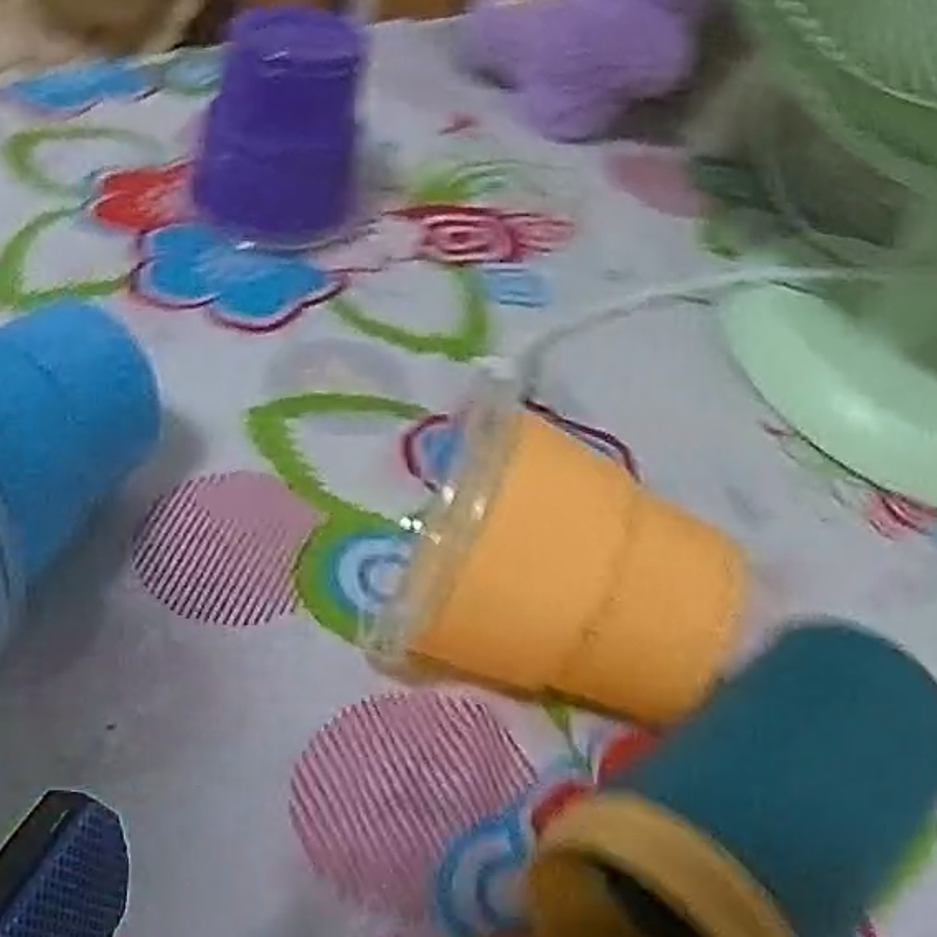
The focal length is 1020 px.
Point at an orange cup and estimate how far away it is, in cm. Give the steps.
Pixel: (571, 574)
Edges: (426, 523), (733, 661)
Apparent size = sqrt((733 - 426)^2 + (661 - 523)^2) = 337 px
True size ≈ 8.2 cm
Depth = focal length * true size / apparent size = 1020 * 8.2 / 337 = 24.8 cm
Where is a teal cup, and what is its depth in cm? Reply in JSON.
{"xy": [769, 838], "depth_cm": 19.3}
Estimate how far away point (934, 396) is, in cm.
39.9
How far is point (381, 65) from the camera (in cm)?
51.0
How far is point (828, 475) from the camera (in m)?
0.376
